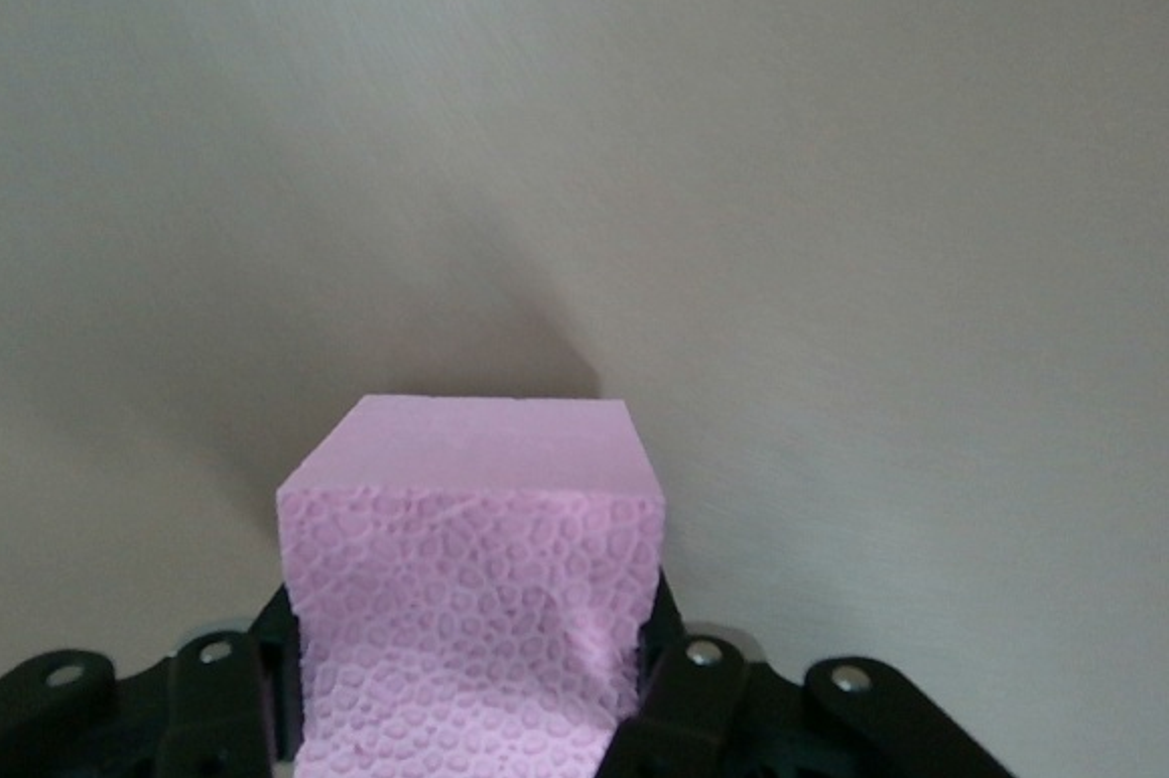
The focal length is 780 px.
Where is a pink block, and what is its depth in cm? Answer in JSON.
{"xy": [472, 541], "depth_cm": 12.0}
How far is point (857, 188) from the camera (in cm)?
18.6
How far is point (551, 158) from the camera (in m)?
0.184
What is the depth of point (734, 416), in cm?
19.1
